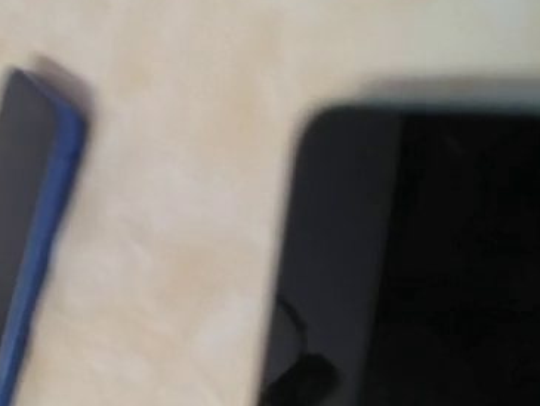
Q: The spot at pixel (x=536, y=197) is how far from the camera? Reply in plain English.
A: Estimated at 11.8 centimetres.
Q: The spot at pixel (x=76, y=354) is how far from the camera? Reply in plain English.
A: Estimated at 24.2 centimetres.
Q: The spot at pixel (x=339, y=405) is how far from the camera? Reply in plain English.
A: Estimated at 14.5 centimetres.
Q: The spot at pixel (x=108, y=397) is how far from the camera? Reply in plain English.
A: Estimated at 22.4 centimetres.
